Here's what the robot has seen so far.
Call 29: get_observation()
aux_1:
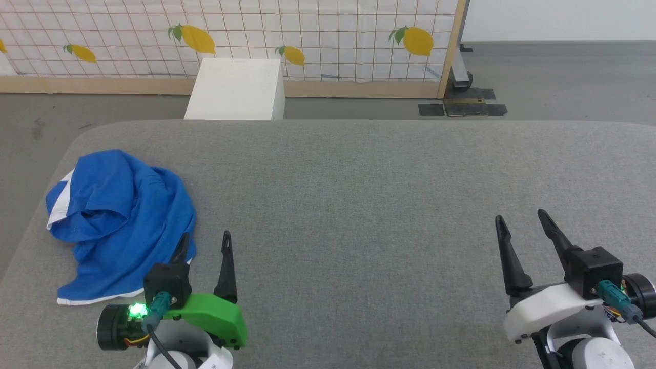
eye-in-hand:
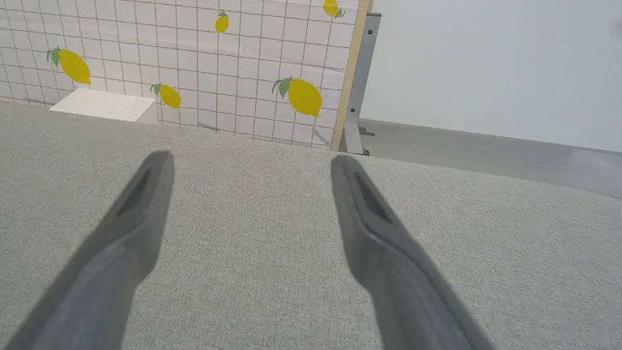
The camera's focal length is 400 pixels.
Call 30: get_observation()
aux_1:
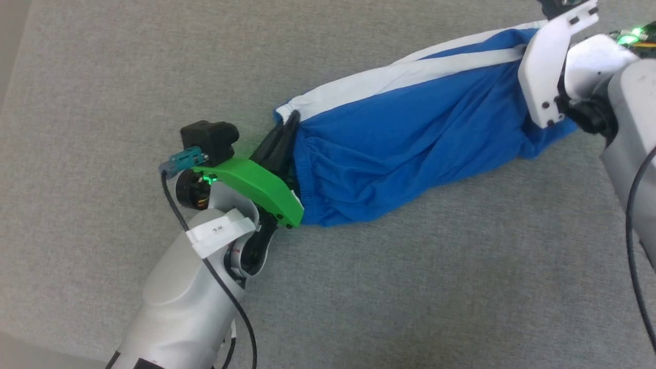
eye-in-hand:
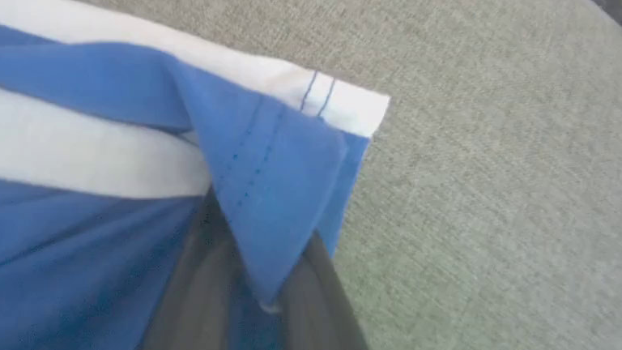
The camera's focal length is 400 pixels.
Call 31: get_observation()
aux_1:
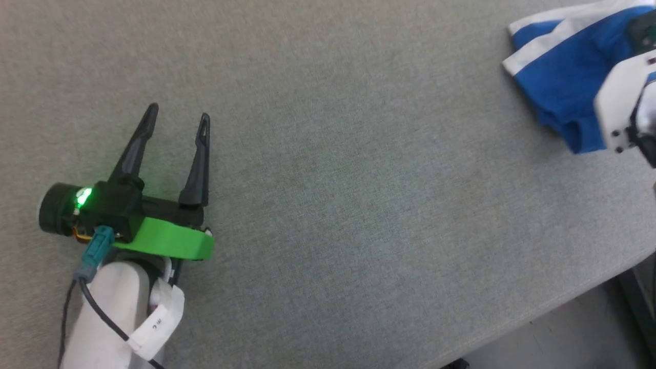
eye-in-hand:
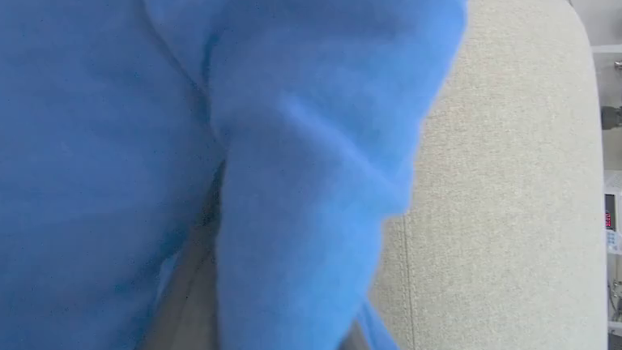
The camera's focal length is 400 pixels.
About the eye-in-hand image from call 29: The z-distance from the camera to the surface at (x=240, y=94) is 92.6 centimetres.
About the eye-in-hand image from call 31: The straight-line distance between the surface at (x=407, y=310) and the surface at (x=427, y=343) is 3.9 centimetres.
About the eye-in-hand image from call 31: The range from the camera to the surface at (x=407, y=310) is 36.2 centimetres.
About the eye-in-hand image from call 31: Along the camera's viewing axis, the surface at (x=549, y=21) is 43.8 centimetres out.
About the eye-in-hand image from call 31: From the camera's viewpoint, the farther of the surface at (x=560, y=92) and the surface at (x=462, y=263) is the surface at (x=560, y=92).
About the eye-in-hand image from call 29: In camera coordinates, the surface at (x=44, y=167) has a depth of 34.4 centimetres.
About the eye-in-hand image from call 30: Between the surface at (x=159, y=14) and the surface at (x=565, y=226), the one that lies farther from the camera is the surface at (x=565, y=226).
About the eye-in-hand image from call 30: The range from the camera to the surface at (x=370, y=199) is 11.7 centimetres.
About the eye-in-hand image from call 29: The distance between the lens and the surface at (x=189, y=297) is 26.5 centimetres.
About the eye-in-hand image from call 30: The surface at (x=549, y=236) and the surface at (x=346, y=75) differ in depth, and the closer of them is the surface at (x=346, y=75).
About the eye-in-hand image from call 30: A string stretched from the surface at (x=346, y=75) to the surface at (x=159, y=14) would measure 5.5 centimetres.
